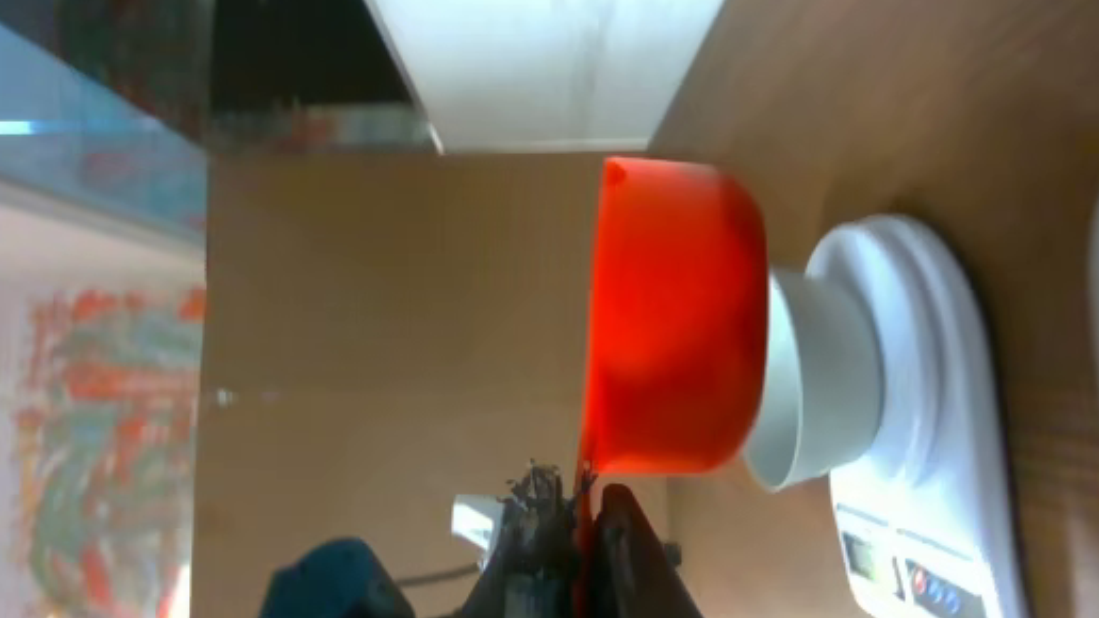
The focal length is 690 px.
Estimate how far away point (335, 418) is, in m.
1.126
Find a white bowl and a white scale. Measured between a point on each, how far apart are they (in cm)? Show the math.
White bowl: at (814, 431), depth ≈ 31.6 cm
White scale: at (923, 497), depth ≈ 32.4 cm
Difference across the image ≈ 6.4 cm
Depth difference = 32.4 - 31.6 = 0.8 cm
Distance = √(difference across the image² + depth difference²) = √(6.4² + 0.8²) = 6.4 cm
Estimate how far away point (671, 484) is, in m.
1.092
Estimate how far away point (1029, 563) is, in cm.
29.0
